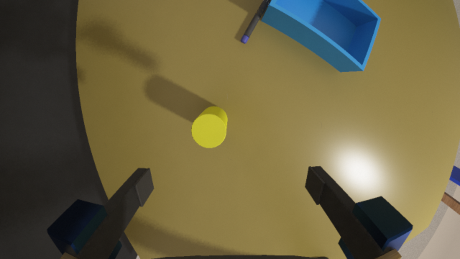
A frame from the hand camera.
how far is the cylinder at [210, 127] in front of gripper along the direction its pointing
Roughly is fine. Tell me briefly. 6 centimeters ahead.
Which way and how far, horizontally and vertically, to line the fingers up with the pen at [254, 21]? Roughly is fine. Tell me briefly. Shift 3 centimeters to the right and 13 centimeters up.
How far must the arm move sideways so the gripper is aligned with the bin at [333, 21]? Roughly is fine. Tell me briefly. Looks like 14 centimeters to the right.
Before grasping the cylinder at [210, 127], does the gripper need to go left? Yes
Self-check: in my camera frame, up or down to aim at point [269, 206]? Tell me briefly. That's a move down.
sideways move needed to align with point [96, 118]? Roughly is fine. Tell me briefly. From here, 20 centimeters to the left.
How far ahead, along the approach direction, is the pen at [254, 21] from the gripper fingers? Roughly is fine. Tell me briefly. The pen at [254, 21] is 11 centimeters ahead.
Which way to point [269, 206] from the tool tip, left or right? Tell me briefly. I'd say right.
